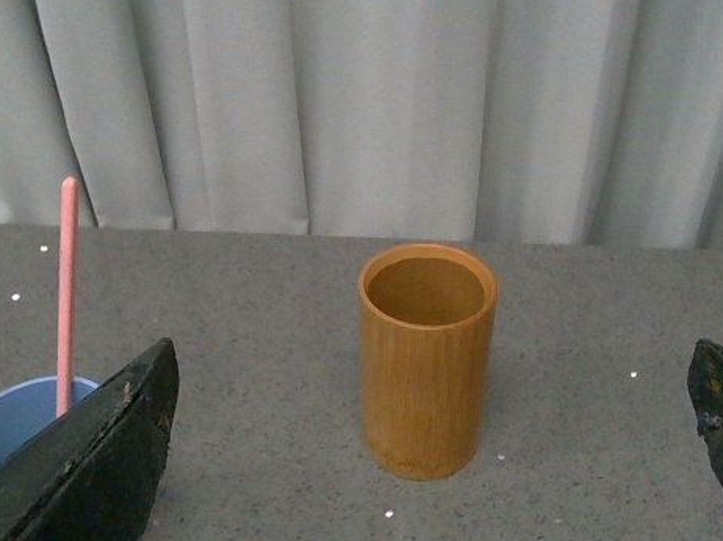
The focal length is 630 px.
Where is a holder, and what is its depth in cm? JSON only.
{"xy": [428, 360], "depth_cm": 34.1}
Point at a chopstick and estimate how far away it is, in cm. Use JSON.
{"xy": [66, 293], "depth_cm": 27.7}
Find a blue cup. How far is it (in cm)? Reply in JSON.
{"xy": [2, 433], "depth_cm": 32.2}
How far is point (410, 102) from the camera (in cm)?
55.7
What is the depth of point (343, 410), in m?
0.445
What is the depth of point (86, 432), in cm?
7.6
